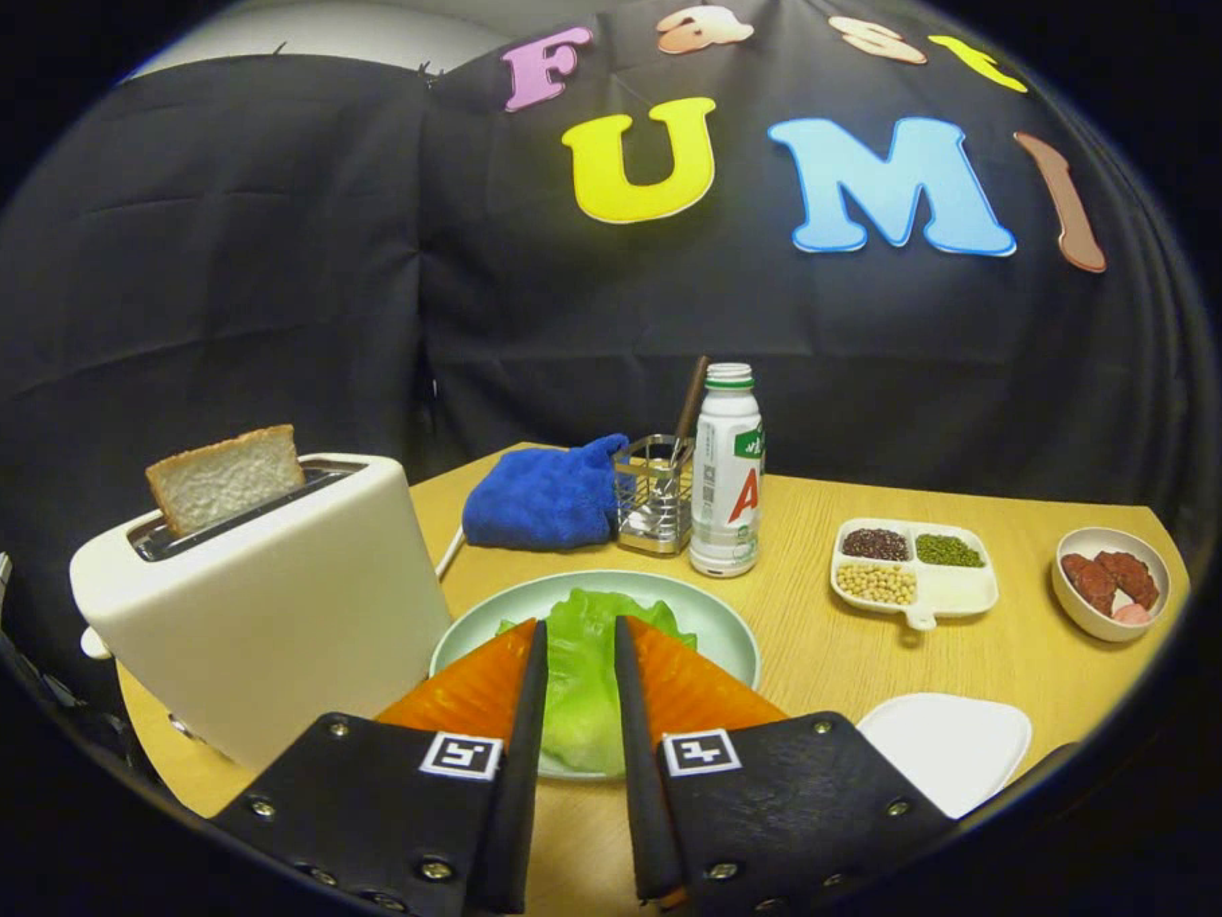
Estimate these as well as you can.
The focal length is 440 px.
> Kindly provide the distance between the wooden table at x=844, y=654 and the cream toaster at x=278, y=608. I need it in inches. Format: JSON
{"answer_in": 13.6}
> Using depth, how far is the blue cloth at x=543, y=498 from the white bottle at x=726, y=473, in inches? Format: JSON
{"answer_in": 7.7}
> From this photo, how wide is the white bottle, in inches? Format: JSON
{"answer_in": 2.4}
> Of the cream toaster and the pale green plate, which lies nearer to the camera? Format: JSON
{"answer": "cream toaster"}
